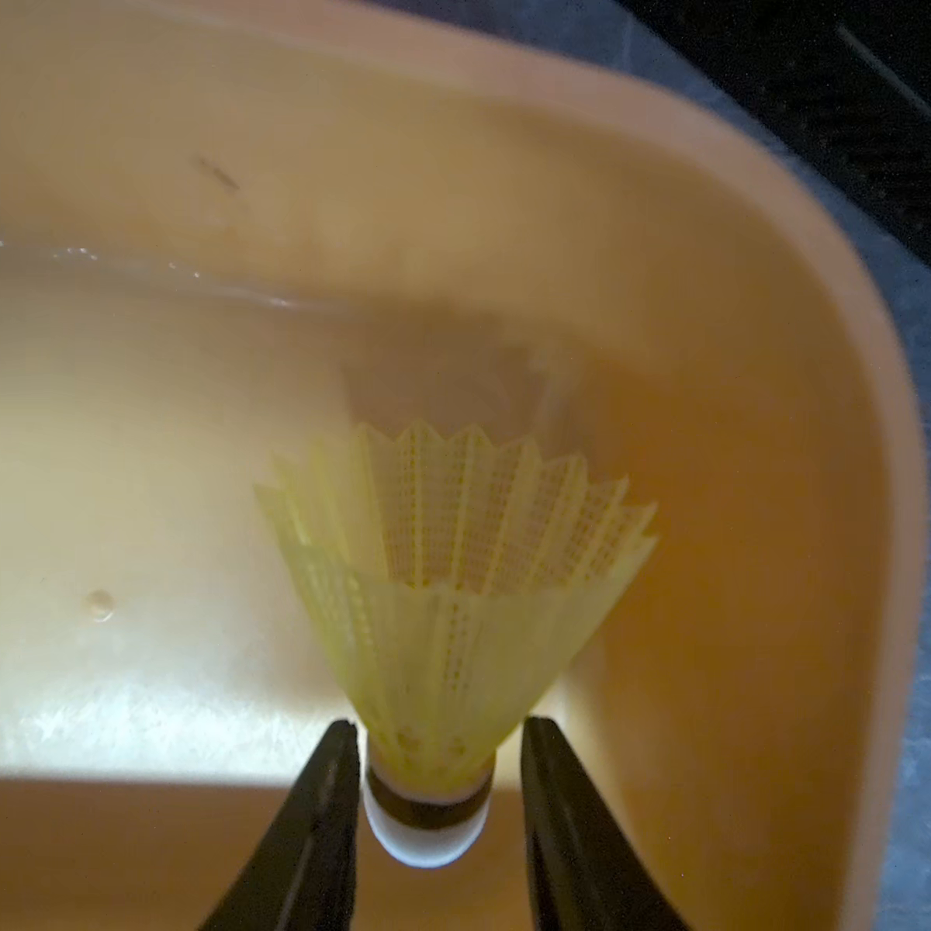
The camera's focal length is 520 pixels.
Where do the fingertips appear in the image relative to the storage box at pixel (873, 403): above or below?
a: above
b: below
b
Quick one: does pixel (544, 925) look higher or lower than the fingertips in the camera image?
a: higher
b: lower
b
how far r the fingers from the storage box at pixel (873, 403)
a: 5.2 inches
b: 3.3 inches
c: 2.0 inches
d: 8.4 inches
b
